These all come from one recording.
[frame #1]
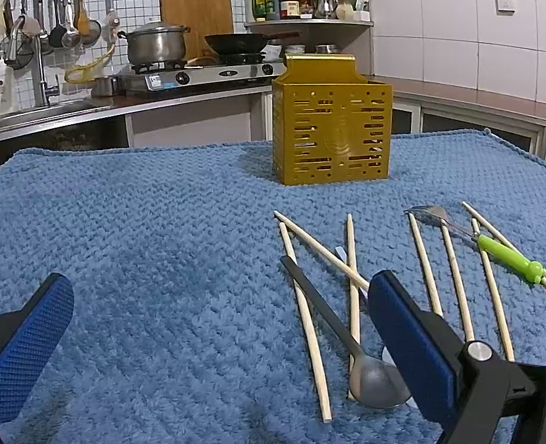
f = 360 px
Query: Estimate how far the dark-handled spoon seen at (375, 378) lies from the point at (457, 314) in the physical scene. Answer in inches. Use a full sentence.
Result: The point at (457, 314) and the dark-handled spoon seen at (375, 378) sit about 4.0 inches from each other.
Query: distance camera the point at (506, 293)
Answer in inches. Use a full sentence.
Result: The point at (506, 293) lies at roughly 10.0 inches from the camera.
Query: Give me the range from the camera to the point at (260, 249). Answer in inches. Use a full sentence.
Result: Relative to the camera, the point at (260, 249) sits at a depth of 12.8 inches.
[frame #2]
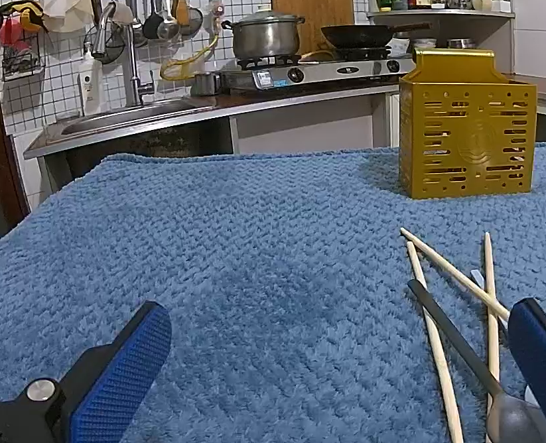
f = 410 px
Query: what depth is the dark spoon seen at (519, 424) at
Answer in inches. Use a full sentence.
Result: Measured from the camera, the dark spoon seen at (519, 424) is 5.9 inches away.
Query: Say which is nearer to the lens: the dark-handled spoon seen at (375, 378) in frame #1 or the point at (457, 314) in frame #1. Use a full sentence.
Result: Of the two, the dark-handled spoon seen at (375, 378) in frame #1 and the point at (457, 314) in frame #1, the one nearest the camera is the dark-handled spoon seen at (375, 378) in frame #1.
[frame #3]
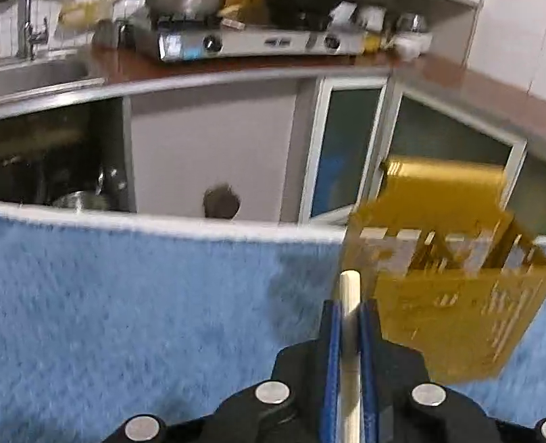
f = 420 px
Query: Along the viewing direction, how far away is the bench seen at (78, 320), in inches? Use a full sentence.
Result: The range from the camera to the bench seen at (78, 320) is 13.3 inches.
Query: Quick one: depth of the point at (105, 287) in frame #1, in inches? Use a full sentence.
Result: The scene depth at the point at (105, 287) in frame #1 is 10.4 inches.
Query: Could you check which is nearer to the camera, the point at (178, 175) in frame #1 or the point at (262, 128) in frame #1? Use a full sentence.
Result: Weighing the point at (178, 175) in frame #1 against the point at (262, 128) in frame #1 for camera distance, the nearer is the point at (178, 175) in frame #1.
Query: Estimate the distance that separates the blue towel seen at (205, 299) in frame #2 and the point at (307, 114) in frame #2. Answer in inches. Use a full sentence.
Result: The distance of the blue towel seen at (205, 299) in frame #2 from the point at (307, 114) in frame #2 is about 44.1 inches.
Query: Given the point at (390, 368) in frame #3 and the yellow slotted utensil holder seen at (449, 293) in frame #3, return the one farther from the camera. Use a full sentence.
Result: Given the point at (390, 368) in frame #3 and the yellow slotted utensil holder seen at (449, 293) in frame #3, the farther one from the lens is the yellow slotted utensil holder seen at (449, 293) in frame #3.
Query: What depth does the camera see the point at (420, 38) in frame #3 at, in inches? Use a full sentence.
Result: Measured from the camera, the point at (420, 38) in frame #3 is 64.8 inches away.
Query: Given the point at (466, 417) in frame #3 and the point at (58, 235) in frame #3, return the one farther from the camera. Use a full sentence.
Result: Depth comparison of the point at (466, 417) in frame #3 and the point at (58, 235) in frame #3: the farther is the point at (58, 235) in frame #3.
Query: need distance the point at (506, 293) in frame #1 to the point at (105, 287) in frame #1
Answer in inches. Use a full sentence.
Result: From the point at (506, 293) in frame #1 to the point at (105, 287) in frame #1 it is 13.1 inches.
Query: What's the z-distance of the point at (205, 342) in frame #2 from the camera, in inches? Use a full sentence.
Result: The point at (205, 342) in frame #2 is at a depth of 10.2 inches.
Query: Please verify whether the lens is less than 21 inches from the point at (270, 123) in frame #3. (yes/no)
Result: no
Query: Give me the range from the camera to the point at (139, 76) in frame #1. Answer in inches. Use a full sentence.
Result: The depth of the point at (139, 76) in frame #1 is 46.2 inches.
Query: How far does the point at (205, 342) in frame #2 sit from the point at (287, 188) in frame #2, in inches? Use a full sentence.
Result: A straight line from the point at (287, 188) in frame #2 to the point at (205, 342) in frame #2 would be 10.8 inches long.
